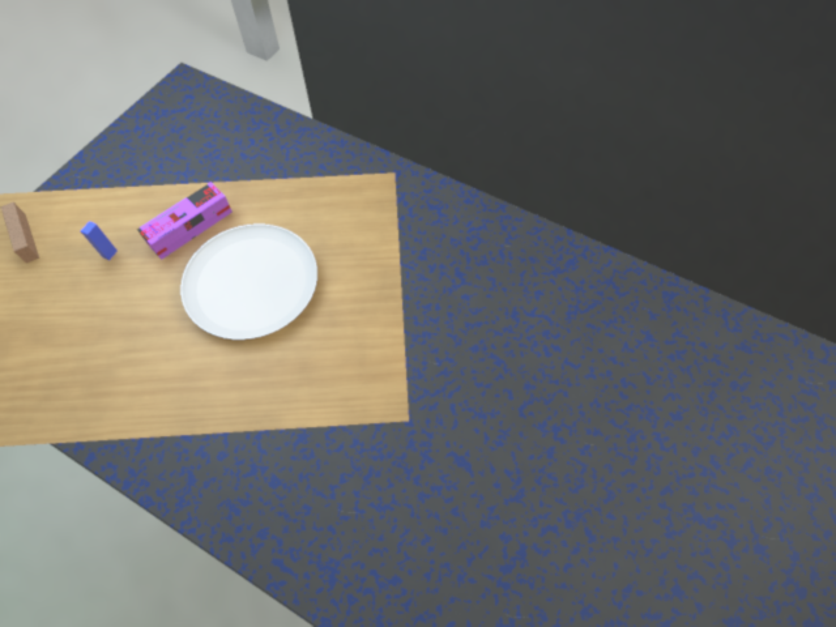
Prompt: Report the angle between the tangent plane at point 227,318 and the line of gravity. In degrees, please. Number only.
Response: 90

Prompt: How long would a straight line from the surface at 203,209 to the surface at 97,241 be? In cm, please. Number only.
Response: 11.9

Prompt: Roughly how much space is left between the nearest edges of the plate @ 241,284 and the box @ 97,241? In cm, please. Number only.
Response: 9.6

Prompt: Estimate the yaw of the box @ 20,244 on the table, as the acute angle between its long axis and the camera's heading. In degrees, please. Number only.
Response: 29

